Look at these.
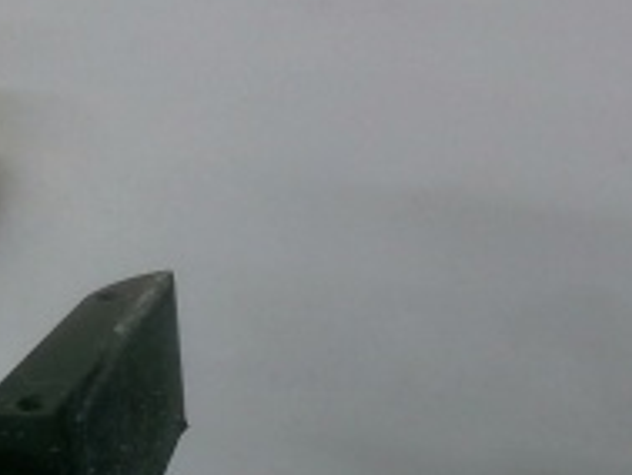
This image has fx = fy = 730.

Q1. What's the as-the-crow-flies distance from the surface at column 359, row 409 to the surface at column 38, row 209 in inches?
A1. 3.6 inches.

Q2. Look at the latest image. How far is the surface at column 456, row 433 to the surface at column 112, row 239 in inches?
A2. 3.4 inches.

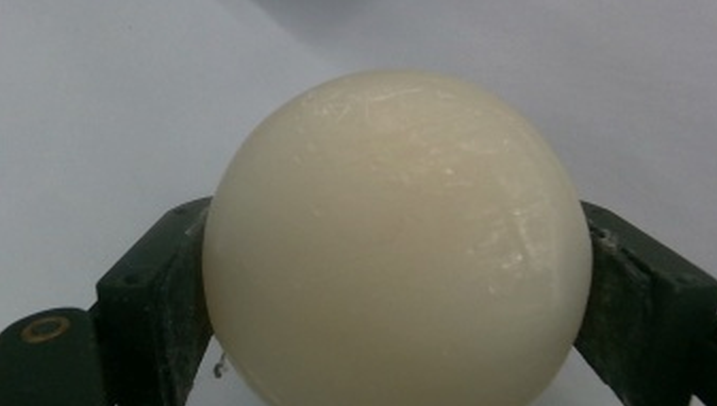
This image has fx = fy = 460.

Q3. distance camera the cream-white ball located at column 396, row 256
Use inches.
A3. 2.8 inches.

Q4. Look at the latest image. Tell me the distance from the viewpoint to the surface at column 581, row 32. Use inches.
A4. 5.8 inches.

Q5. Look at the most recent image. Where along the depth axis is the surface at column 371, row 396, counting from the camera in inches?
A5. 2.9 inches.

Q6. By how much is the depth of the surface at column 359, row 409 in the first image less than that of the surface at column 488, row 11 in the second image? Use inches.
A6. 0.8 inches.

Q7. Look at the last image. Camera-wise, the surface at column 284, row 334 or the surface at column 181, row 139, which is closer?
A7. The surface at column 284, row 334.

